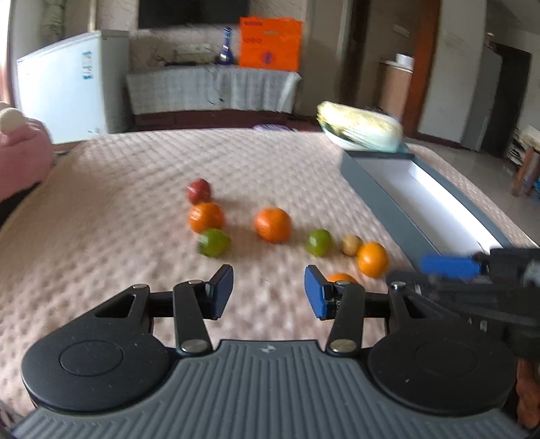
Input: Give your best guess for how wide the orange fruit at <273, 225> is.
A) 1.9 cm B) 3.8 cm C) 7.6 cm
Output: B)
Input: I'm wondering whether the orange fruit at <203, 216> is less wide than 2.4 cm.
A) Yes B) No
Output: B)
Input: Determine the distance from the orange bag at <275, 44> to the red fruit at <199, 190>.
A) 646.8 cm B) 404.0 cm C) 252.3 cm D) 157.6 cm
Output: D)
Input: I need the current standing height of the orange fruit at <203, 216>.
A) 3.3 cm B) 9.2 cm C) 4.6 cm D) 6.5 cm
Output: A)
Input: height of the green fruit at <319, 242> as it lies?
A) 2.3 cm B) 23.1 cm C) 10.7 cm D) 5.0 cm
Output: A)
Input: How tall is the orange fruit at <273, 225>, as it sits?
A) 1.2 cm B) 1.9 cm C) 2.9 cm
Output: C)
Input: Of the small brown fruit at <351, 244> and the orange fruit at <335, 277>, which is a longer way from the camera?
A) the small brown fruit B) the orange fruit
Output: A)
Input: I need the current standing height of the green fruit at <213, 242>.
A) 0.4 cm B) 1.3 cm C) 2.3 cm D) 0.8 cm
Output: C)
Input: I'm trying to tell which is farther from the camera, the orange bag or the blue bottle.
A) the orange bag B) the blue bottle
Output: B)
